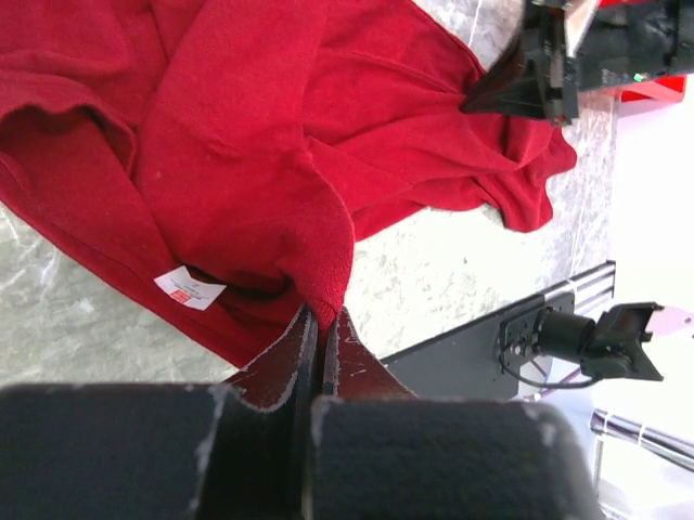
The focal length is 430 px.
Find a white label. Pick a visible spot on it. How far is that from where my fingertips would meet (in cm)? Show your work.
Where the fingertips would meet: at (328, 313), depth ≈ 14.9 cm
White label: at (191, 293), depth ≈ 22.7 cm
Forward = object depth − fingertip depth = 22.7 − 14.9 = 7.8 cm
Right of the fingertips ≈ -7.7 cm
Down from the fingertips ≈ -0.1 cm
Distance = √(forward² + right² + down²) = √(7.8² + (-7.7)² + (-0.1)²) = 11.0 cm
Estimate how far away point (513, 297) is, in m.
0.538
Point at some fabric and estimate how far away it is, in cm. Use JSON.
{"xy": [232, 140], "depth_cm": 23.5}
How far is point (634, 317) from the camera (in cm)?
48.6
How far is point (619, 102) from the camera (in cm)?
67.9
